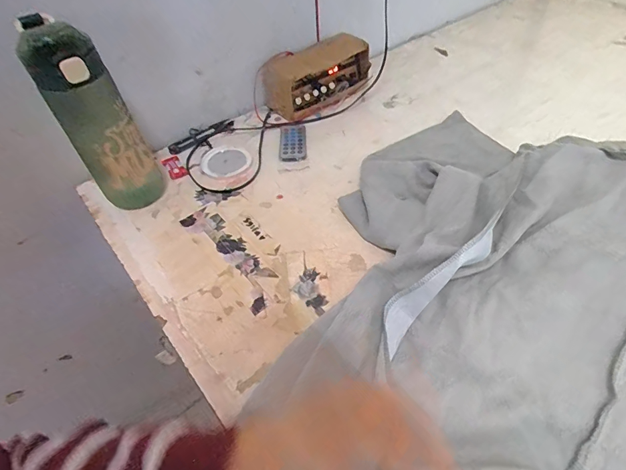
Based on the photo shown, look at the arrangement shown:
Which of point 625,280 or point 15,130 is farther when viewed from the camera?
point 15,130

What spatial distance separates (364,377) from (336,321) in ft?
0.188

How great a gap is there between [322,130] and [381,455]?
1.574 feet

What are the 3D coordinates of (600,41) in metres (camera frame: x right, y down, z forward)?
(0.607, -0.408, 0.777)

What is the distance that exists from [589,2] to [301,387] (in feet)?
3.742

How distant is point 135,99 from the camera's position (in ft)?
1.979

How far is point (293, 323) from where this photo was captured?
1.347 feet

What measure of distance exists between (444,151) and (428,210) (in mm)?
163

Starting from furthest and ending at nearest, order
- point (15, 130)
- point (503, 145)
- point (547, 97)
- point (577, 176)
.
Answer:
point (547, 97) > point (503, 145) > point (15, 130) > point (577, 176)

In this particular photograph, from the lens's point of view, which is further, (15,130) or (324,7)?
(324,7)

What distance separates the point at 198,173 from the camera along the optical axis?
1.916 ft

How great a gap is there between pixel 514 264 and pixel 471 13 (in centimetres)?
80.2

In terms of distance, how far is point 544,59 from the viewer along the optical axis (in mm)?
756

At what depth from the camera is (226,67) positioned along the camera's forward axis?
0.656 m

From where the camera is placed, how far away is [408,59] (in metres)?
0.754

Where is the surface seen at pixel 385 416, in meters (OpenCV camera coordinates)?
(0.061, 0.152, 0.322)

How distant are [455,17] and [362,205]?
0.668 meters

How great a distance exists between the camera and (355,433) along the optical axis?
31.8cm

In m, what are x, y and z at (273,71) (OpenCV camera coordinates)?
(-0.065, -0.270, 0.648)

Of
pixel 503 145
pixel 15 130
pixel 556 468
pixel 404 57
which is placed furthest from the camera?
pixel 404 57

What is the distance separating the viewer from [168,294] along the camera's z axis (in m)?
0.451

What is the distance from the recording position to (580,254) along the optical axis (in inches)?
13.09
